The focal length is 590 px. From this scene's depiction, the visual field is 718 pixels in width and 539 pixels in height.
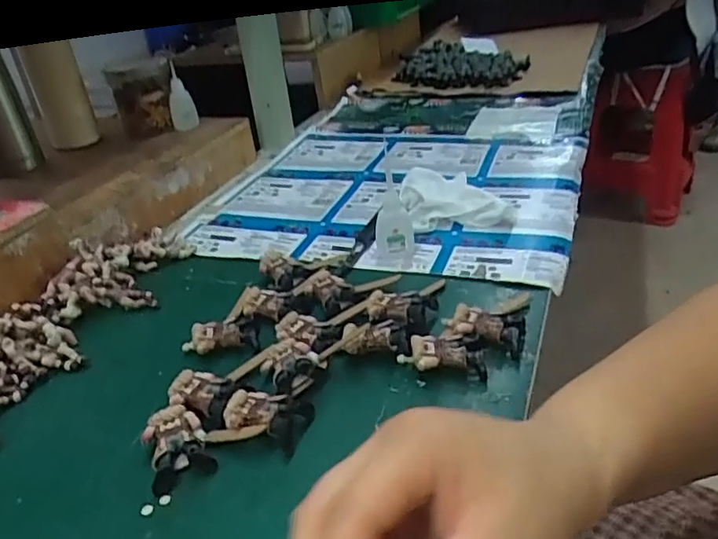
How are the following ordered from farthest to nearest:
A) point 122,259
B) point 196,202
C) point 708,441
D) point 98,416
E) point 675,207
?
point 675,207
point 196,202
point 122,259
point 98,416
point 708,441

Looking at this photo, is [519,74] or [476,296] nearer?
[476,296]

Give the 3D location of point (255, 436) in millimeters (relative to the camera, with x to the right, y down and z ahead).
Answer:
(-65, 105, 372)

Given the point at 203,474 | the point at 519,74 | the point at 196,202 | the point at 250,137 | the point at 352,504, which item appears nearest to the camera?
the point at 352,504

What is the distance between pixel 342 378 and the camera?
42.0 centimetres

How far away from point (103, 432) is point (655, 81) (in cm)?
182.5

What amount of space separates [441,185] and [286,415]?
34.3 cm

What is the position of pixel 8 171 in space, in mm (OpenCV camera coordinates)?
(-429, -120, 721)

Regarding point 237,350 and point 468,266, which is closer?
point 237,350

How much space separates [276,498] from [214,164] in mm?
523

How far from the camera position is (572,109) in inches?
34.09

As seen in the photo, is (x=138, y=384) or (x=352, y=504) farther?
(x=138, y=384)

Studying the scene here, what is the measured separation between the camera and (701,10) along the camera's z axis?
5.426ft

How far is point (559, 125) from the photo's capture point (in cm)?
81.4

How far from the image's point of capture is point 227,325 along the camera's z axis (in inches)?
18.52

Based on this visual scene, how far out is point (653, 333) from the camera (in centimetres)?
33.2

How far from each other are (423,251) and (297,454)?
0.263 metres

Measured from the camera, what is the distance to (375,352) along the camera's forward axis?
43.4cm

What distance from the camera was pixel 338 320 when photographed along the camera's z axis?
1.569ft

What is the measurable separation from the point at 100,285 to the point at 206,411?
8.04 inches

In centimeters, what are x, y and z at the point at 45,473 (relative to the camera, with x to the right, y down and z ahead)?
(-20.3, 13.2, 38.2)

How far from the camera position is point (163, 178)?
67.8cm

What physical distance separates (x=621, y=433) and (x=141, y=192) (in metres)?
0.559
